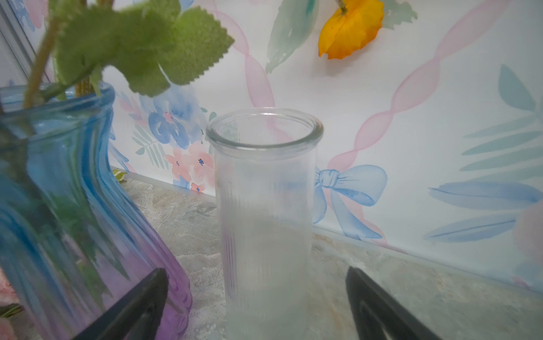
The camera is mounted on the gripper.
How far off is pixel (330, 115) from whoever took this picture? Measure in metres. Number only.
0.246

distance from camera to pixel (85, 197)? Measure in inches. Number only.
4.3

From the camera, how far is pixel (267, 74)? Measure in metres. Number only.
0.257

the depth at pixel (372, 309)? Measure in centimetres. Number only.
7.5

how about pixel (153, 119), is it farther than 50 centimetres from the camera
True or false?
False

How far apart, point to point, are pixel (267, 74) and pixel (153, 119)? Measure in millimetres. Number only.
258

